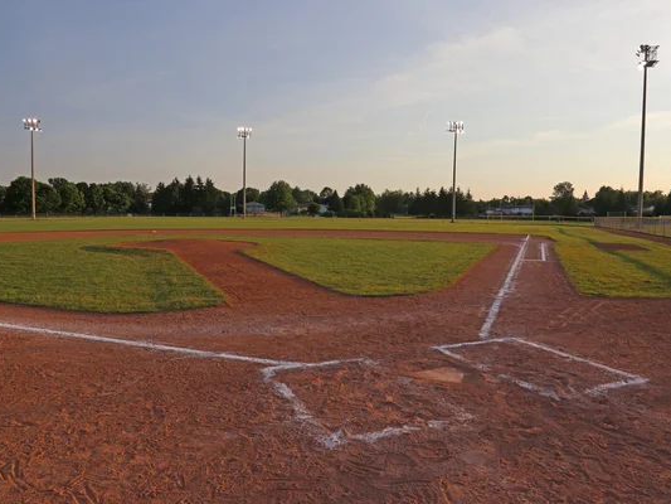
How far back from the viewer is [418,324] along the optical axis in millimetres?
7766

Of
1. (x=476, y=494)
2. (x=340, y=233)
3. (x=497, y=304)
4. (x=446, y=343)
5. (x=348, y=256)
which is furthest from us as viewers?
(x=340, y=233)

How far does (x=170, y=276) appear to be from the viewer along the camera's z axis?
11.9 m

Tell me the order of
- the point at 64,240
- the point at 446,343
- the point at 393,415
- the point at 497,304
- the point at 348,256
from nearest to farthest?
1. the point at 393,415
2. the point at 446,343
3. the point at 497,304
4. the point at 348,256
5. the point at 64,240

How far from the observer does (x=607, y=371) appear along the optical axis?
551cm

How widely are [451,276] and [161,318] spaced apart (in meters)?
7.60

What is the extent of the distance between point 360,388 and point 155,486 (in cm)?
227

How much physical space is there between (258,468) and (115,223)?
50.8m

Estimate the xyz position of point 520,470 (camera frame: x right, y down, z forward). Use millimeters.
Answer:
(1274, 1507, 3343)

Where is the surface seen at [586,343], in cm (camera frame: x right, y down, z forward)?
(345, 126, 672)

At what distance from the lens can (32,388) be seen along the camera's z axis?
4687 millimetres

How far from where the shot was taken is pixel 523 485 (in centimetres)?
316

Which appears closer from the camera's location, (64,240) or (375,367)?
(375,367)

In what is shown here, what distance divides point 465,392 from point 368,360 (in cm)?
136

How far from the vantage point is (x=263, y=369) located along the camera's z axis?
17.6ft

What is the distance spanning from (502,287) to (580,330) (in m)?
3.90

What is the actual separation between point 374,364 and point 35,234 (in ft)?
101

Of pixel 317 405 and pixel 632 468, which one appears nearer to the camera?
pixel 632 468

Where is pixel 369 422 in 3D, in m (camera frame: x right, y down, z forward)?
(0.28, 1.43, 4.04)

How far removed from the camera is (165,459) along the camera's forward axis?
11.1 ft

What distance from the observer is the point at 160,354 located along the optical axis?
19.4ft

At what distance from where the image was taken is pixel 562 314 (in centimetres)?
854
